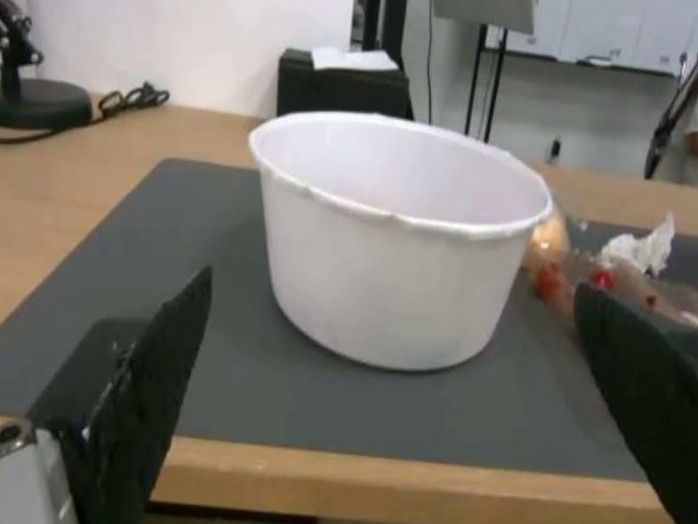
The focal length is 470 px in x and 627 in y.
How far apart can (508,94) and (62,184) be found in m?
2.799

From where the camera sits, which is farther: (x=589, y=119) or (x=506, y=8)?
(x=589, y=119)

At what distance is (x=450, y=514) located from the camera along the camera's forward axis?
27.3cm

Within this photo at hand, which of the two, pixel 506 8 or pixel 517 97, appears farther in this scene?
pixel 517 97

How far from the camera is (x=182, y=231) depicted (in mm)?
447

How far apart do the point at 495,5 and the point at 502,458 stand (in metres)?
1.736

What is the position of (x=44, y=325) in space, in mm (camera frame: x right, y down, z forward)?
(-205, 32, 314)

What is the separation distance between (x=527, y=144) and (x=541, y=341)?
9.366 feet

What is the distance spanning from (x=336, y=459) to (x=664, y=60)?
3185 mm

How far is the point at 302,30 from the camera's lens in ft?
2.698

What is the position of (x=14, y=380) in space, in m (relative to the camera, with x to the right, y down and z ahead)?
(-0.197, 0.052, 0.274)

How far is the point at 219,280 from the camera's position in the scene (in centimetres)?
39.0

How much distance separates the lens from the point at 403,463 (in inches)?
10.68

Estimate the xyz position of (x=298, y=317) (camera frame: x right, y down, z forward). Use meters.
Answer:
(-0.035, 0.030, 0.333)

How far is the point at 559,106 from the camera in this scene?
2916 mm

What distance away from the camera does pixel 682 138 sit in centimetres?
190.0

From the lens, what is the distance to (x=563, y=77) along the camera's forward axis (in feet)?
9.382

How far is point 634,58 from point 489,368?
9.673 feet

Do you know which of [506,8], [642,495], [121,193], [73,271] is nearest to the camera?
[642,495]

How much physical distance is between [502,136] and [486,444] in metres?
2.906

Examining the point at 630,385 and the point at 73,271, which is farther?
the point at 73,271

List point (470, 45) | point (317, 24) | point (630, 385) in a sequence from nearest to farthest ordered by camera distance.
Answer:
point (630, 385) → point (317, 24) → point (470, 45)

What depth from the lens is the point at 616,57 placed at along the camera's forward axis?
267.7 centimetres
